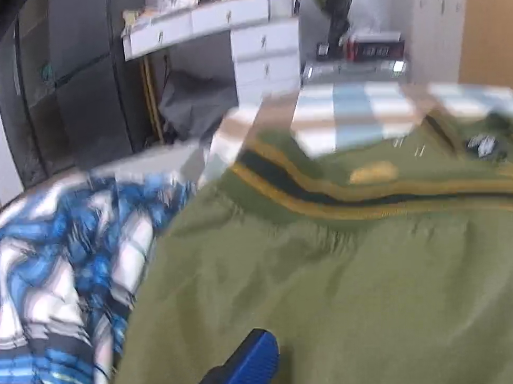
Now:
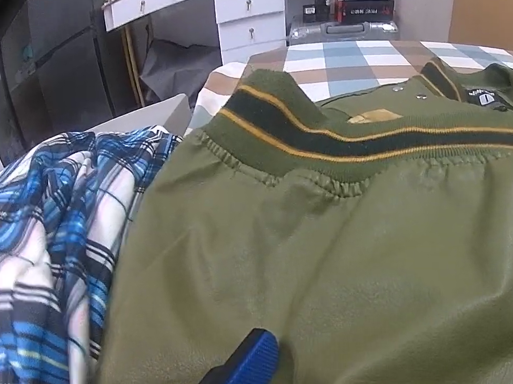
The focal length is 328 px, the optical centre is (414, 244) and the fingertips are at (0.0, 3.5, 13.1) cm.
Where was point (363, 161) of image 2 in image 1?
[358, 217]
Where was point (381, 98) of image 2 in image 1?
[381, 153]
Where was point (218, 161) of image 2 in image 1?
[227, 212]
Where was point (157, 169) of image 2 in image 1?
[172, 218]
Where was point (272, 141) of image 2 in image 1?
[276, 197]
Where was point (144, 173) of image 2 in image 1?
[161, 221]
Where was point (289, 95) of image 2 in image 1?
[293, 156]
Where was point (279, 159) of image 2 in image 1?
[281, 213]
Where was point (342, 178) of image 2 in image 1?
[338, 231]
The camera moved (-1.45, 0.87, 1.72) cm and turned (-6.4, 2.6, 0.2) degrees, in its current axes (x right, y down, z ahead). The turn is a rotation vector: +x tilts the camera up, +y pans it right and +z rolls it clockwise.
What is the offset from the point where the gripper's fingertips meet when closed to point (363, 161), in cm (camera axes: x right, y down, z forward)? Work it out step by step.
Match in image 1: (358, 217)
Lens distortion: small
Without the rotation = (358, 217) rotated by (6.4, -2.6, -0.2) degrees = (341, 179)
Shift in x = 341 - 363 = -22 px
Pixels from centre = 341 - 414 = -73 px
Depth = (focal length · move right - pixels from centre · move ahead) / shift = (328 · (-1.45) - (-73) · 1.72) / (-22) = (-475.6 - (-125.56)) / (-22) = -350.04 / (-22) = 15.9 cm
Right of the camera ≈ -2.6 cm
Down from the camera ≈ -4.2 cm
Offset = (right, down, depth) - fingertips = (-2.6, -4.2, 15.9) - (0.0, 3.5, 13.1) = (-2.6, -7.7, 2.8) cm
Would closing now pinch that exact spot? no
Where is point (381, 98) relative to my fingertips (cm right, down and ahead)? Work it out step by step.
Match in image 1: (381, 153)
Lens distortion: too large to triangulate
Depth by eye ≈ 26.7 cm
Right of the camera ≈ -2.9 cm
Down from the camera ≈ -12.9 cm
Offset = (right, down, depth) - fingertips = (-2.9, -12.9, 26.7) - (0.0, 3.5, 13.1) = (-2.9, -16.4, 13.6) cm
Would closing now pinch that exact spot? no
